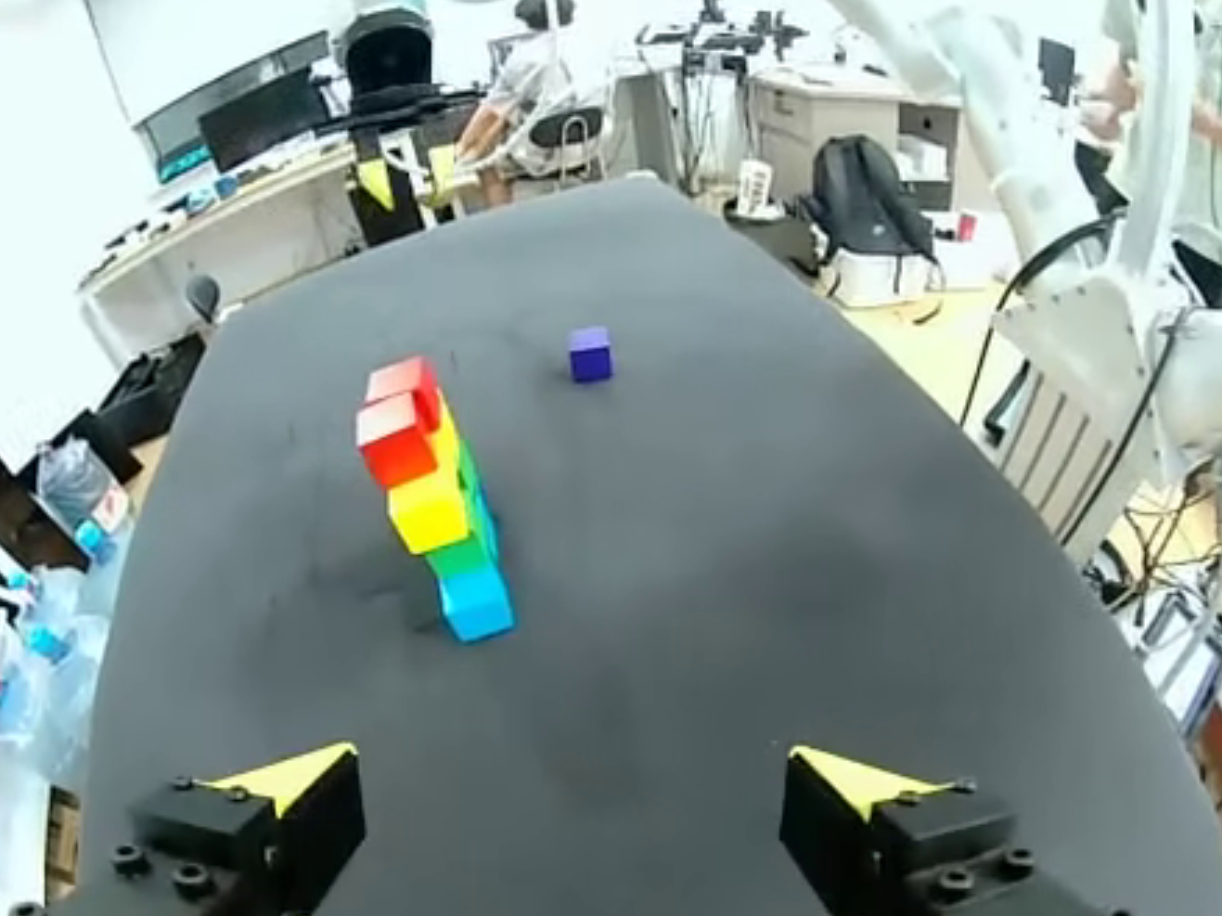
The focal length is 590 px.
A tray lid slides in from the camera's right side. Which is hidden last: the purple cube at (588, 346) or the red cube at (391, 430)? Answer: the red cube
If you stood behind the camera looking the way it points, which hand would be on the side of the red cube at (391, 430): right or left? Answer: left
